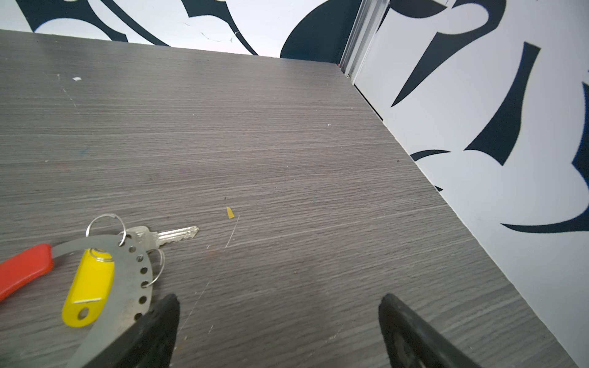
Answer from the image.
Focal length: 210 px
(1) Quick check: is the hand left or right of the yellow tag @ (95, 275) in the frame?
1: left
2: right
Solution: 2
(2) i'm wondering: would 0.77 inches forward leave the fingertips short of the yellow tag?
1: Yes
2: No
Solution: 1
(3) Is the silver key placed to the left of the hand?
1: No
2: Yes
Solution: 2
